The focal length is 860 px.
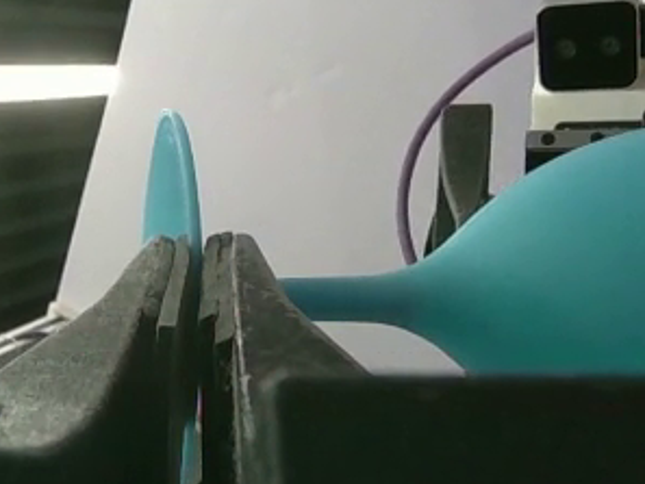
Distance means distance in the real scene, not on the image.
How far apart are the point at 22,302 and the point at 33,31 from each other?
1.015 m

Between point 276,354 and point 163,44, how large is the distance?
0.935 metres

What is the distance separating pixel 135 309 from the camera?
0.106 m

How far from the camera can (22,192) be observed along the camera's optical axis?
2.786 m

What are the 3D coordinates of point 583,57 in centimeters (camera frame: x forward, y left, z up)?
(37.9, -11.4, 8.1)

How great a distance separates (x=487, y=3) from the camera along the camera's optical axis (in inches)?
32.74

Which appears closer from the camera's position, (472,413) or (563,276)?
(472,413)

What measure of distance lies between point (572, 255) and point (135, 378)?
0.109m

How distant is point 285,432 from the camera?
41 mm

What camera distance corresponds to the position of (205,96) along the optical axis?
96.8cm

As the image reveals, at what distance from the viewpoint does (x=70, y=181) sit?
118.21 inches

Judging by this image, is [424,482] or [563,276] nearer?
[424,482]

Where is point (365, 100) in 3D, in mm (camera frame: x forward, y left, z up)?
(898, -45, 149)

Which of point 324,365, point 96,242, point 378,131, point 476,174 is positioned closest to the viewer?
point 324,365

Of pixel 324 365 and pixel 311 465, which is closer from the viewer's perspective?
pixel 311 465

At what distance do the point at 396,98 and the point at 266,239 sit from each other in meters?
0.223

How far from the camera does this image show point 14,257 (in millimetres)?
2871

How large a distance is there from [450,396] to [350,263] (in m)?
0.910

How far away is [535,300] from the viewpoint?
17.4 centimetres

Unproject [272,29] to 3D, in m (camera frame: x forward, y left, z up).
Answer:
(0.920, 0.055, 0.233)

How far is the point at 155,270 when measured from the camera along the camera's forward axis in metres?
0.123

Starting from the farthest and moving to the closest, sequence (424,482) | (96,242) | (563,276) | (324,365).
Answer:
1. (96,242)
2. (563,276)
3. (324,365)
4. (424,482)
